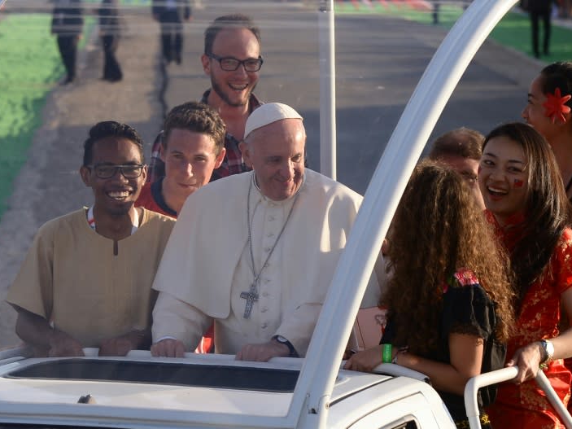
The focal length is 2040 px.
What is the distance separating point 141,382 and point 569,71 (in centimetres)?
307

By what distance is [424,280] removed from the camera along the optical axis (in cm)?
588

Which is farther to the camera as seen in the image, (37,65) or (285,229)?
(37,65)

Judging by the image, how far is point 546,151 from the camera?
6.77 meters

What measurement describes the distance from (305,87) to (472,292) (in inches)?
106

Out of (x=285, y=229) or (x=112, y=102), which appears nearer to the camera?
(x=285, y=229)

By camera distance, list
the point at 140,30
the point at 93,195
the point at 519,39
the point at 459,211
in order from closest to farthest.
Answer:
the point at 459,211 → the point at 93,195 → the point at 140,30 → the point at 519,39

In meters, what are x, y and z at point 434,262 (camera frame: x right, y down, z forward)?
(0.43, 0.14, 5.87)

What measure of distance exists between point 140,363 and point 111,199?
1129 millimetres

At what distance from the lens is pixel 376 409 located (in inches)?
201

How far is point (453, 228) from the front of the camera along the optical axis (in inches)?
232

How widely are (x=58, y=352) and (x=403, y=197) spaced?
1192 mm

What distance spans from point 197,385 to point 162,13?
12.8ft

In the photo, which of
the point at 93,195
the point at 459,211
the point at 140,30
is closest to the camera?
the point at 459,211

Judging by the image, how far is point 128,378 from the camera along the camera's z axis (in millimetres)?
5599

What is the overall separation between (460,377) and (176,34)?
3.42m

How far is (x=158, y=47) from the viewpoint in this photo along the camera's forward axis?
906cm

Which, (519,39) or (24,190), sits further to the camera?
(519,39)

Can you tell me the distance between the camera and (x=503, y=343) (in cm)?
616

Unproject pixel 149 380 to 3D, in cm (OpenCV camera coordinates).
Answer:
(-37, 45, 554)

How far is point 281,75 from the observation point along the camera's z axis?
8.22 m

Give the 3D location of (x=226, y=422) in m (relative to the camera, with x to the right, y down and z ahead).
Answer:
(-0.14, 0.49, 4.81)

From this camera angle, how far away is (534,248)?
663 cm
